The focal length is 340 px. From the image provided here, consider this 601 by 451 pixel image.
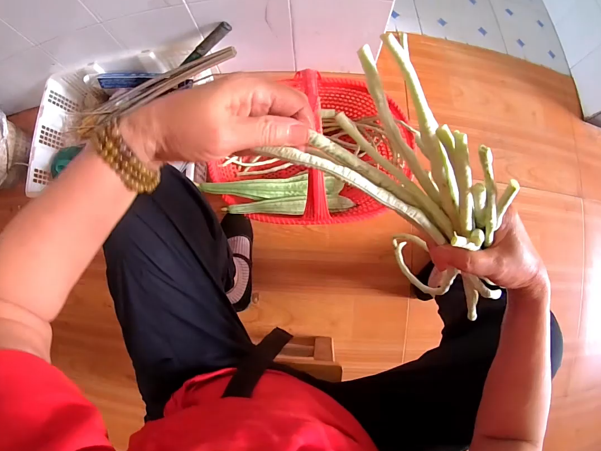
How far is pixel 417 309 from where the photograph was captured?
0.758m

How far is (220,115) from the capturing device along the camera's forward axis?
20.5cm

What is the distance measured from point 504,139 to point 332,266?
24.49 inches

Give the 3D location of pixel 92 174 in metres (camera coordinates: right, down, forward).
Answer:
(-0.139, -0.038, 0.201)

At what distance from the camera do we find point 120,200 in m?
0.227

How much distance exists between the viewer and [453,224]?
25.8 centimetres

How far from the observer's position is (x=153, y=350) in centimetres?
36.1

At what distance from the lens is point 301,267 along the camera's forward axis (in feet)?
2.584

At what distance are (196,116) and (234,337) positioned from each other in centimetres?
30.4

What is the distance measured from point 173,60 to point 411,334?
865 mm

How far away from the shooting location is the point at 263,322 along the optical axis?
0.780 meters

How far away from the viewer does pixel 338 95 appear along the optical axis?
735 mm

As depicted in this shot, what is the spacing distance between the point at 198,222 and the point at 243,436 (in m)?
0.268

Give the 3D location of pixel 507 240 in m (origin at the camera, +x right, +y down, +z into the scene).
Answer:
(0.178, 0.008, 0.255)

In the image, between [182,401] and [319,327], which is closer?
[182,401]

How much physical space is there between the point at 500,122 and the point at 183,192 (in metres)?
0.890

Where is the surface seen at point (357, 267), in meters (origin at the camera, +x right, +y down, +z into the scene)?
(0.134, 0.096, 0.794)

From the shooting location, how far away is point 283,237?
79.1 cm

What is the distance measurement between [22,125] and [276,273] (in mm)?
1012
